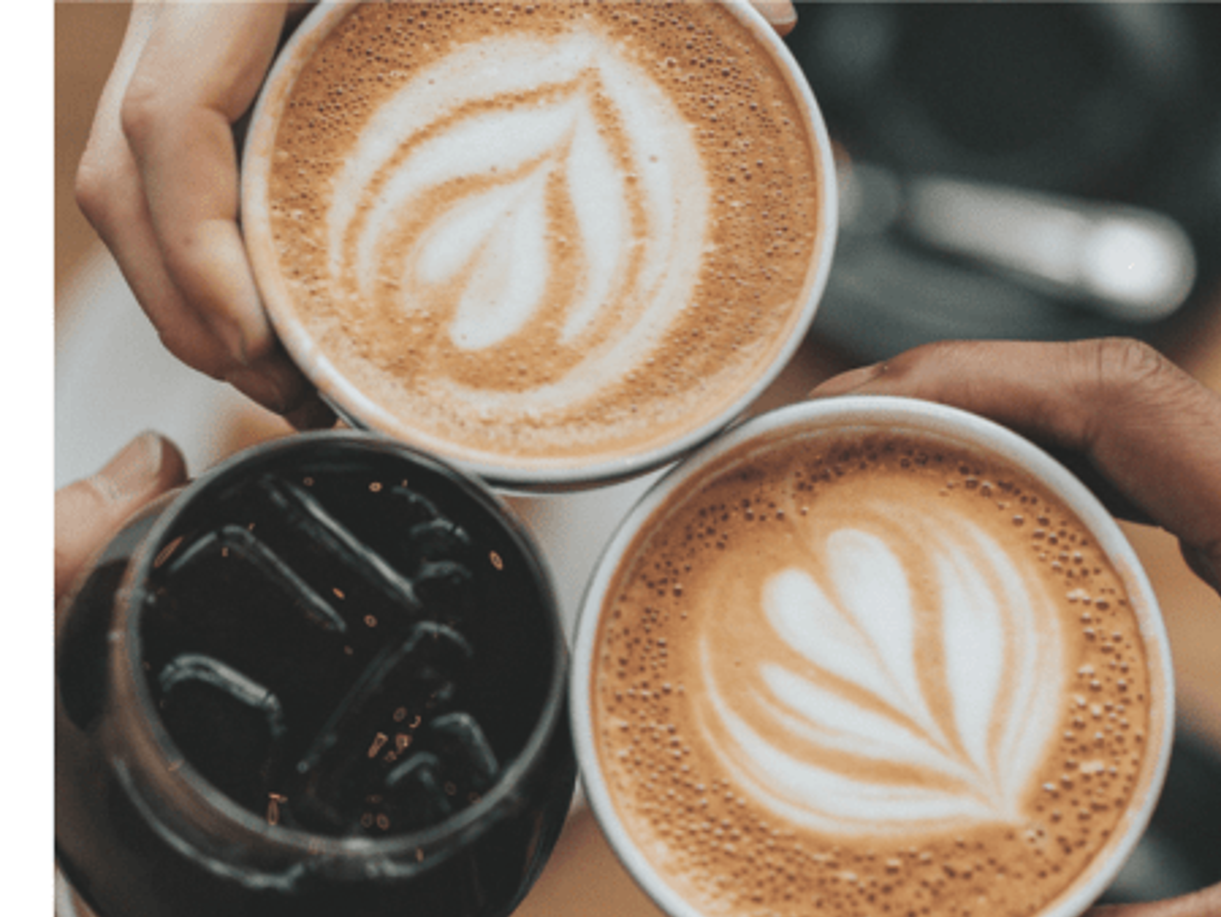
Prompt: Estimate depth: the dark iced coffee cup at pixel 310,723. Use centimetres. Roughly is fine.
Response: 24cm from the camera.

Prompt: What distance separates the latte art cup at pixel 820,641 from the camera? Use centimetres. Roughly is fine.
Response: Depth: 28cm.

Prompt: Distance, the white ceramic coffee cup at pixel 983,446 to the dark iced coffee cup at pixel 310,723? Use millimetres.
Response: Best guess: 123mm.

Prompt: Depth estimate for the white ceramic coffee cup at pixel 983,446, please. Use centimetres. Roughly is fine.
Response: I'd estimate 28cm.

